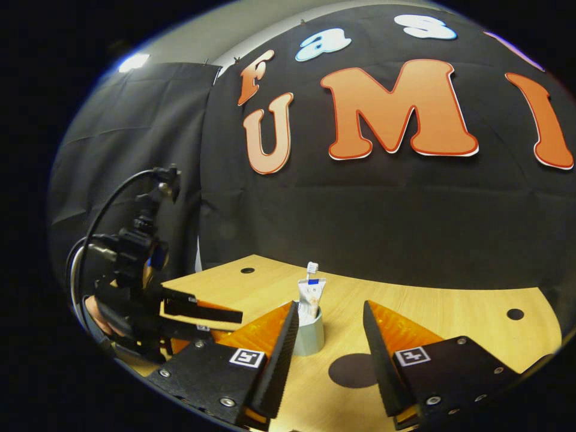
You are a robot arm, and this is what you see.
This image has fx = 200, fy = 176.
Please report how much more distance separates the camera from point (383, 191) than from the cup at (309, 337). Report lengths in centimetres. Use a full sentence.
The depth offset of point (383, 191) relative to the cup at (309, 337) is 15.6 centimeters.
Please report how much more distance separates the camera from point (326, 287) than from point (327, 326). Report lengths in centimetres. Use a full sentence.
The depth offset of point (326, 287) relative to point (327, 326) is 16.8 centimeters.
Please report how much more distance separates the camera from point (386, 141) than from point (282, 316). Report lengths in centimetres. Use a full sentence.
The depth offset of point (386, 141) relative to point (282, 316) is 23.9 centimeters.
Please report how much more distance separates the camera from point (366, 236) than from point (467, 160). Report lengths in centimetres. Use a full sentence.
The depth offset of point (366, 236) relative to point (467, 160) is 21.3 centimeters.
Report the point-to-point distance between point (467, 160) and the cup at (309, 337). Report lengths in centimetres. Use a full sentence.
Point (467, 160) and the cup at (309, 337) sit about 46.5 centimeters from each other.
